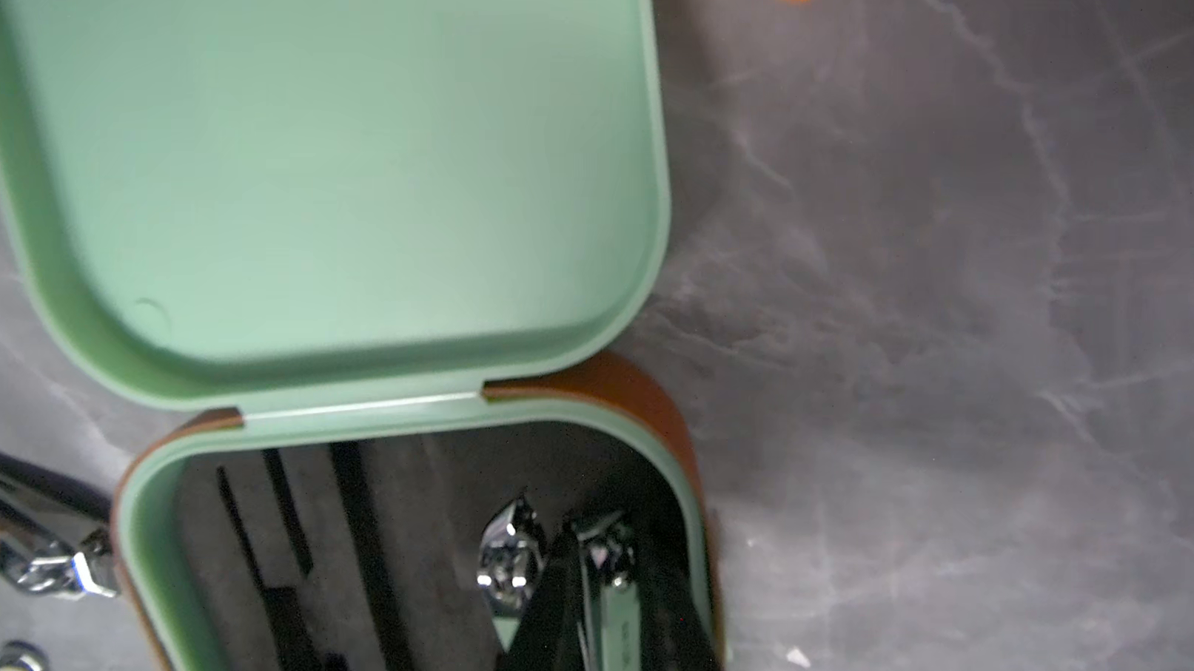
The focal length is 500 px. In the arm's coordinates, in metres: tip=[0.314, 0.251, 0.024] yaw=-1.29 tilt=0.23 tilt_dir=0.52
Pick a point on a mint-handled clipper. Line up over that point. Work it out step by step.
Mint-handled clipper: at (621, 637)
Going straight down, the gripper lands at: (586, 567)
Error right in the image: about 0.007 m
Error up in the image: about -0.004 m
Image right, in the arm's axes = (cos(yaw), sin(yaw)) = (cos(-1.29), sin(-1.29)) = (0.277, -0.961)
Image up, in the arm's axes = (-sin(yaw), cos(yaw)) = (0.961, 0.277)
Move = error right * image right + error up * image up = 0.007 * (0.277, -0.961) + (-0.004) * (0.961, 0.277) = (-0.002, -0.008) m
Goal = tip + move = (0.314, 0.251) + (-0.002, -0.008) = (0.312, 0.243) m
Length of the move = sqrt((-0.002)^2 + (-0.008)^2) = 0.008 m
Lined up already (within 0.02 m)? 0.008 < 0.02, so yes
